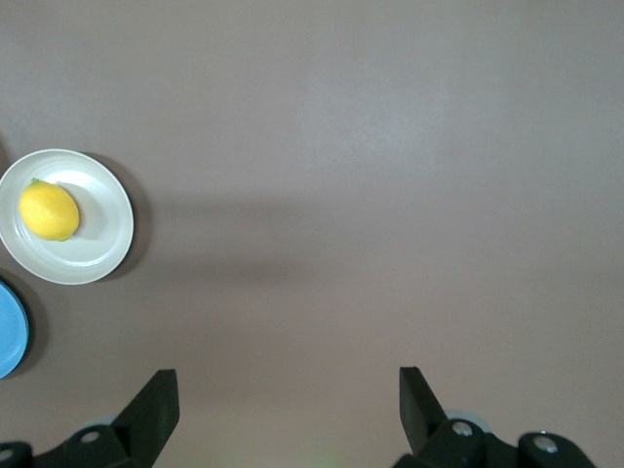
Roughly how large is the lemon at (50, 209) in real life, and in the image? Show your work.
True span ≈ 7.3 cm
Endpoints: (37, 236), (61, 187)
Apparent span = √((61 − 37)² + (236 − 187)²) = 55 px
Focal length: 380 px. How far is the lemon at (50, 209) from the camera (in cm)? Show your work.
Depth = focal length × true span / apparent span = 380 × 7.3 / 55 = 50.4 cm
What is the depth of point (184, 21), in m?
0.506
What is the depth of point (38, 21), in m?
0.507
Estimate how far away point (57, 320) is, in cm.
59.9
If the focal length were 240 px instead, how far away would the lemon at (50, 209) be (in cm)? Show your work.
Depth = focal length × true span / apparent span = 240 × 7.3 / 55 = 31.9 cm
